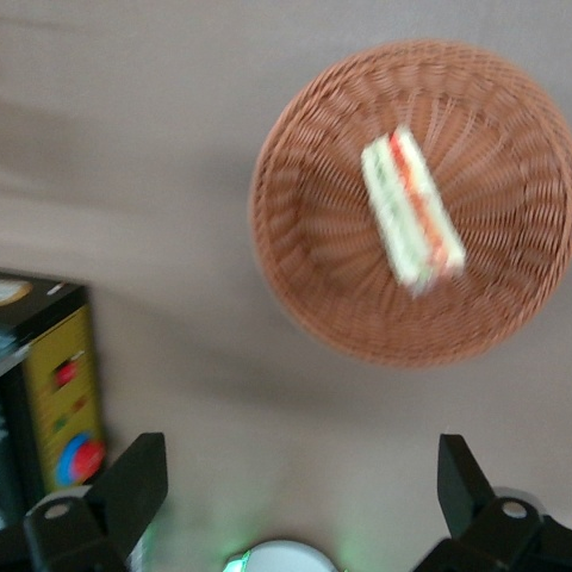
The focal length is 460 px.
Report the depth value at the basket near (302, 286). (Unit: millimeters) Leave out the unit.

469

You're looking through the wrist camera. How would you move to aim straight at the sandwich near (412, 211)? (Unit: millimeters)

right 72 and up 81

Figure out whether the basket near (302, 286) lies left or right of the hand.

left

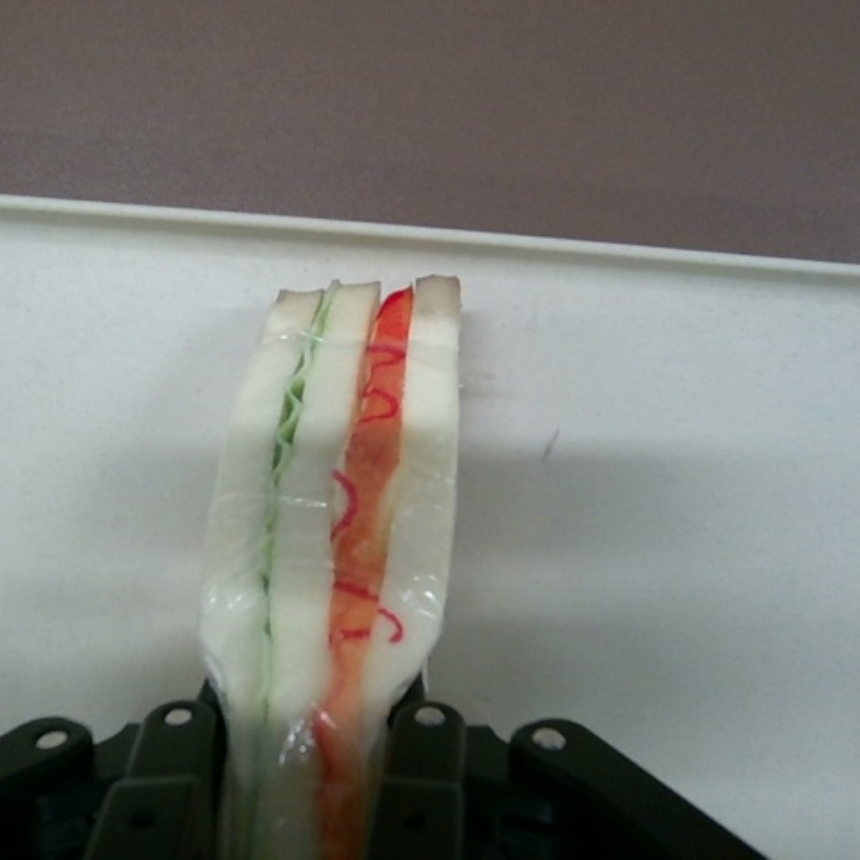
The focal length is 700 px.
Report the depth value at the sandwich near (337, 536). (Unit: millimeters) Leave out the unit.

127

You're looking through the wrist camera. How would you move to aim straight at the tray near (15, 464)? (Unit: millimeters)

left 90 and up 39

